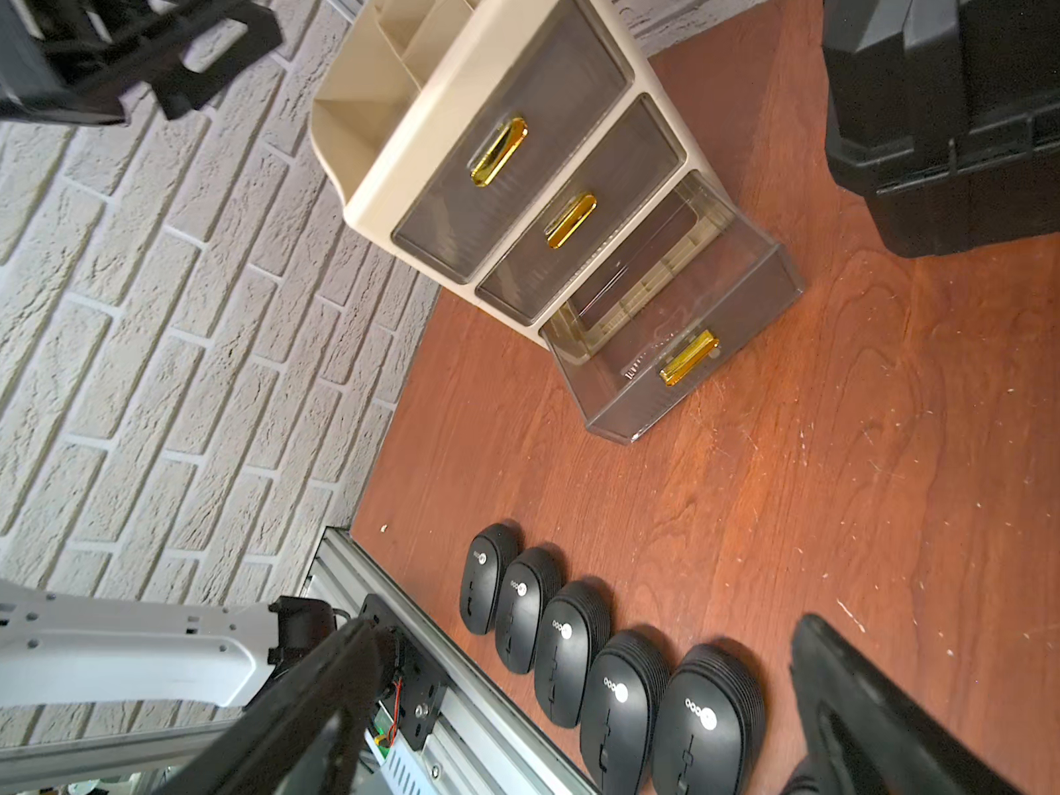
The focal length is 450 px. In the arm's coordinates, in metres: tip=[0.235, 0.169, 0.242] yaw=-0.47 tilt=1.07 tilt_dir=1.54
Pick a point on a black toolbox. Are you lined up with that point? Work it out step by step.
Black toolbox: pixel (1020, 117)
Going straight down, the gripper lands at: (840, 635)
Offset right in the image ≈ 0.131 m
Offset up in the image ≈ 0.180 m
Image right, in the arm's axes = (cos(yaw), sin(yaw)) = (cos(-0.47), sin(-0.47)) = (0.892, -0.453)
Image up, in the arm's axes = (-sin(yaw), cos(yaw)) = (0.453, 0.892)
Move = offset right * image right + offset up * image up = 0.131 * (0.892, -0.453) + 0.180 * (0.453, 0.892) = (0.198, 0.101) m
Target = tip + move = (0.235, 0.169) + (0.198, 0.101) = (0.433, 0.270) m
Length of the move = sqrt(0.198^2 + 0.101^2) = 0.222 m
Lined up (within 0.02 m)? 0.222 >= 0.02, so no
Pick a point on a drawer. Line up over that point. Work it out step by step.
Drawer: pixel (570, 75)
Going straight down, the gripper lands at: (840, 635)
Offset right in the image ≈ -0.055 m
Offset up in the image ≈ 0.302 m
Image right, in the arm's axes = (cos(yaw), sin(yaw)) = (cos(-0.47), sin(-0.47)) = (0.892, -0.453)
Image up, in the arm's axes = (-sin(yaw), cos(yaw)) = (0.453, 0.892)
Move = offset right * image right + offset up * image up = -0.055 * (0.892, -0.453) + 0.302 * (0.453, 0.892) = (0.088, 0.294) m
Target = tip + move = (0.235, 0.169) + (0.088, 0.294) = (0.323, 0.463) m
Length of the move = sqrt(0.088^2 + 0.294^2) = 0.307 m
Lined up before moving (within 0.02 m)? 0.307 >= 0.02, so no
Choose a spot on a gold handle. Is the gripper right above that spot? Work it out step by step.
Gold handle: pixel (512, 130)
Going straight down, the gripper lands at: (840, 635)
Offset right in the image ≈ -0.097 m
Offset up in the image ≈ 0.278 m
Image right, in the arm's axes = (cos(yaw), sin(yaw)) = (cos(-0.47), sin(-0.47)) = (0.892, -0.453)
Image up, in the arm's axes = (-sin(yaw), cos(yaw)) = (0.453, 0.892)
Move = offset right * image right + offset up * image up = -0.097 * (0.892, -0.453) + 0.278 * (0.453, 0.892) = (0.039, 0.292) m
Target = tip + move = (0.235, 0.169) + (0.039, 0.292) = (0.274, 0.461) m
Length of the move = sqrt(0.039^2 + 0.292^2) = 0.295 m
Lined up (within 0.02 m)? 0.295 >= 0.02, so no
